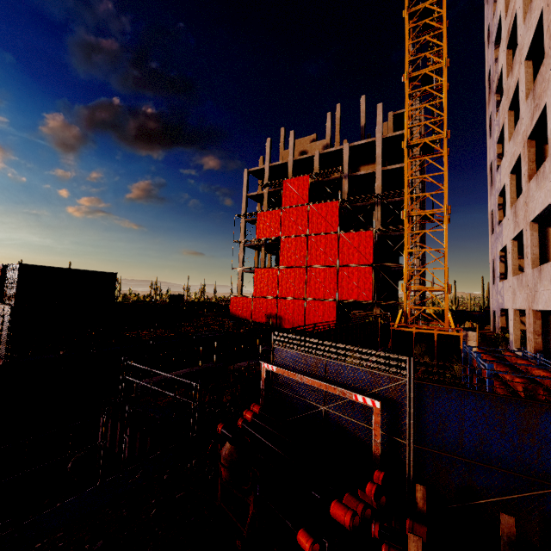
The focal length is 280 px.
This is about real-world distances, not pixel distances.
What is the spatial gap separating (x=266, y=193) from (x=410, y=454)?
39.3 metres

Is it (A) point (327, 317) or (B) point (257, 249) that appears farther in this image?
(B) point (257, 249)

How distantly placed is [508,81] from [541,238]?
10806mm

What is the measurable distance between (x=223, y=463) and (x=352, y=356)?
1267 centimetres

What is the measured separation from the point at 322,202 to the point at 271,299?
1387 centimetres

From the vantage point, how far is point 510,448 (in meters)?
4.32

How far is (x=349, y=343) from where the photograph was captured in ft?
52.0

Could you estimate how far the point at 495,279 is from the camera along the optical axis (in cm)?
2084

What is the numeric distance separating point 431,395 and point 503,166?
66.1ft

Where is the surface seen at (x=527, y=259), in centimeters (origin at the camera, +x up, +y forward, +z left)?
(76, 1309, -1197)

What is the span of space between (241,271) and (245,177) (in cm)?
1483

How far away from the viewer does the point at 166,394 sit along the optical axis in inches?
395

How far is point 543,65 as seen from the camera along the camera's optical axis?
429 inches

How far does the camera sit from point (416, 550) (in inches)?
132

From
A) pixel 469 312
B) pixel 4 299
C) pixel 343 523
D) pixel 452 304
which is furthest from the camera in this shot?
pixel 452 304

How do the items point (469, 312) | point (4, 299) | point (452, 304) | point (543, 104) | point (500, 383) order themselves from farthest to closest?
point (452, 304)
point (469, 312)
point (4, 299)
point (543, 104)
point (500, 383)

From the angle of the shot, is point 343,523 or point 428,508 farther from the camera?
point 428,508

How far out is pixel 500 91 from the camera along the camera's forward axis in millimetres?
20734

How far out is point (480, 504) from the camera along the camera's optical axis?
443cm

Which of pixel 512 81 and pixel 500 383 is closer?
pixel 500 383

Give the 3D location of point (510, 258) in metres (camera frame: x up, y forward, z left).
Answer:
(0.99, 16.17, -13.82)

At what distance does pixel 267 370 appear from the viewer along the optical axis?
12.4 metres

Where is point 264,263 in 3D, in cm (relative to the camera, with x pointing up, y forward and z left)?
(169, 4016, 157)
